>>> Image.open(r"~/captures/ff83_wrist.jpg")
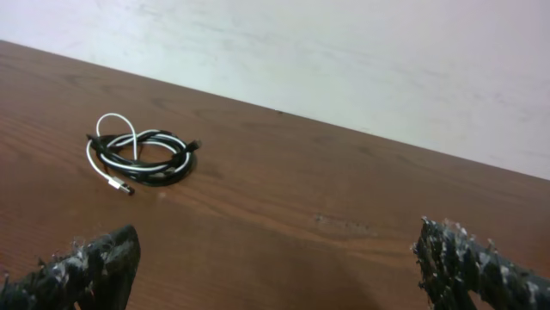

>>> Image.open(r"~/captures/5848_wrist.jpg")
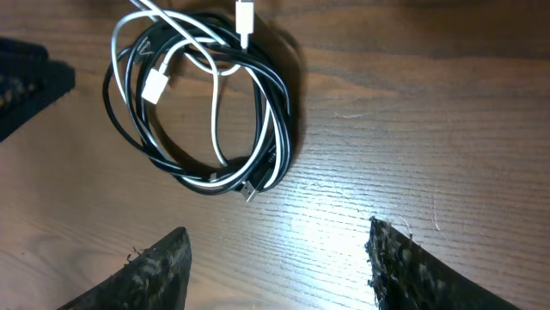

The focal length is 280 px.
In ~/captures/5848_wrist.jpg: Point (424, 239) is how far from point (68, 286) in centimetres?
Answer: 45.6 cm
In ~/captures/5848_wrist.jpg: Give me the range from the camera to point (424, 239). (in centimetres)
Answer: 17.8 cm
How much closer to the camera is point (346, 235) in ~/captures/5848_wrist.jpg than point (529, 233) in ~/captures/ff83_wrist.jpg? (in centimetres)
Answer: 20.4 cm
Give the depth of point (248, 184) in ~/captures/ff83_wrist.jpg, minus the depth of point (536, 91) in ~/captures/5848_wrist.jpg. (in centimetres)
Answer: 24.9 cm
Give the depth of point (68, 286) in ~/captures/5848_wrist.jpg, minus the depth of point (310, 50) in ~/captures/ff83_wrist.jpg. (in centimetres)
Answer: -16.1 cm
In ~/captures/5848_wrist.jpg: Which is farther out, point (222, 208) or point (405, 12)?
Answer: Point (222, 208)
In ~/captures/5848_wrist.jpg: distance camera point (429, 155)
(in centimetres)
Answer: 16.5 cm
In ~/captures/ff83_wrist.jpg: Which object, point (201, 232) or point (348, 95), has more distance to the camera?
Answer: Point (348, 95)
